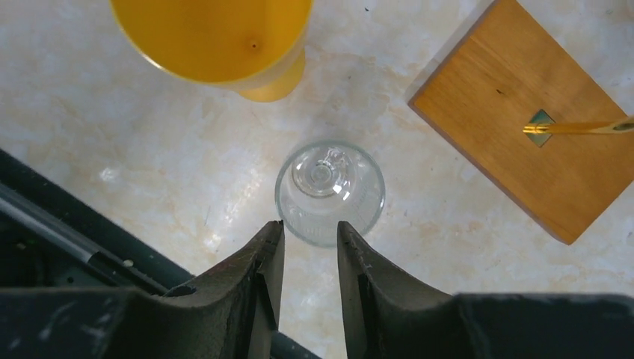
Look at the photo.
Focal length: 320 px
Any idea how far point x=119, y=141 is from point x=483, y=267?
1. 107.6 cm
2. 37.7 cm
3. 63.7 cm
2.
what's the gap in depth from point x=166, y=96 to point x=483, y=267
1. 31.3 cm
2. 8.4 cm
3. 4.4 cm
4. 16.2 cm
3.
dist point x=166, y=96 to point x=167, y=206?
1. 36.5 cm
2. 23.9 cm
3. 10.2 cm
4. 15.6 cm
3.
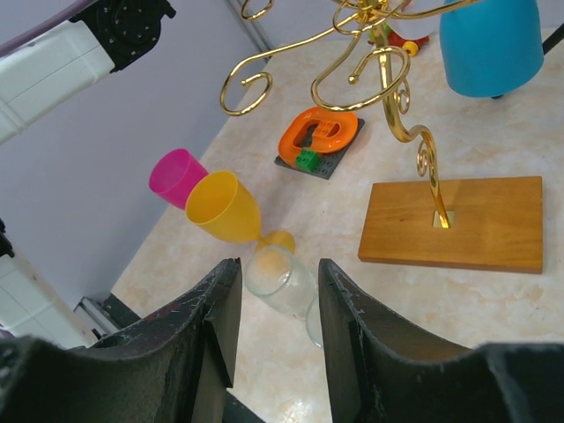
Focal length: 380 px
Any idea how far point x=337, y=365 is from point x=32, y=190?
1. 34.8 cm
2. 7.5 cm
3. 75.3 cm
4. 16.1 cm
3.
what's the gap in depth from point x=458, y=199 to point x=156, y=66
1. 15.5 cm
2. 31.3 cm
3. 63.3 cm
2.
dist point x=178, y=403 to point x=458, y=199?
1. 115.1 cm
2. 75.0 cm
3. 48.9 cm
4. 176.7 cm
3.
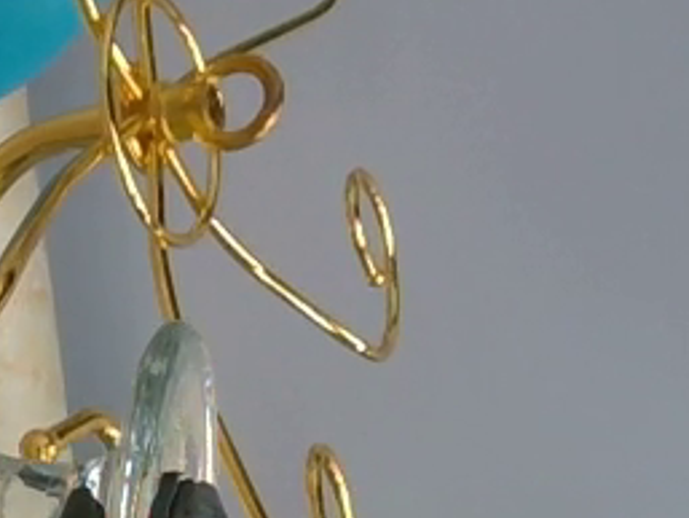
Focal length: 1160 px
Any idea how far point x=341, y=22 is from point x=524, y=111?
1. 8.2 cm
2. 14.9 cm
2.
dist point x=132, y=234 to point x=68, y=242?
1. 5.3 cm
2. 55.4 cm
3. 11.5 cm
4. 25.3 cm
1.
